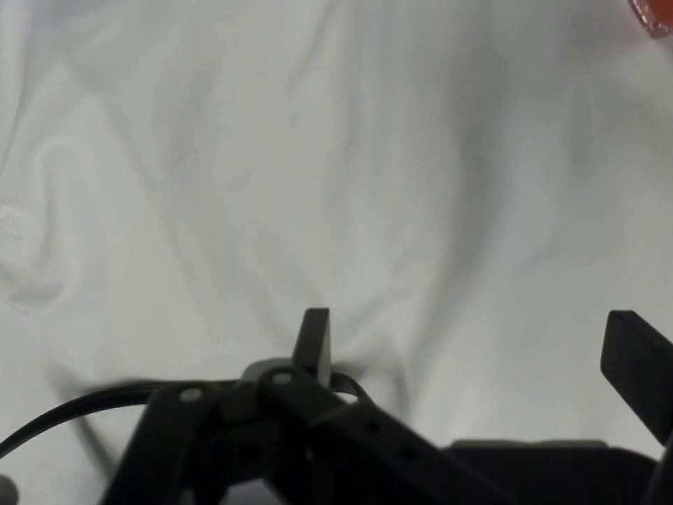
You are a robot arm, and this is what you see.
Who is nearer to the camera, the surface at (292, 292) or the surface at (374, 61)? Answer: surface at (374, 61)
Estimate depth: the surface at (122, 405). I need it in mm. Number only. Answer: 320
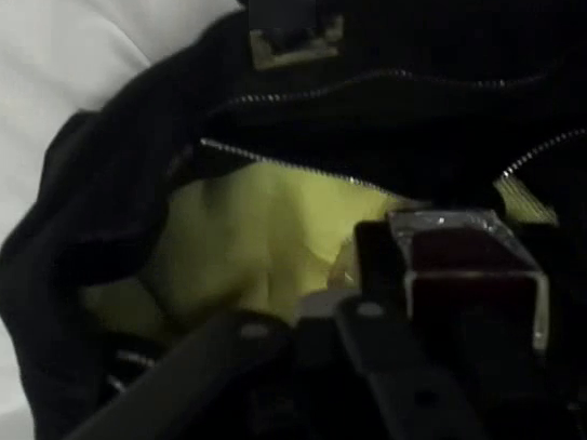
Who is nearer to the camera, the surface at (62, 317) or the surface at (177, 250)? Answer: surface at (62, 317)
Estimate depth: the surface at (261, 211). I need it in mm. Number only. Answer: 330
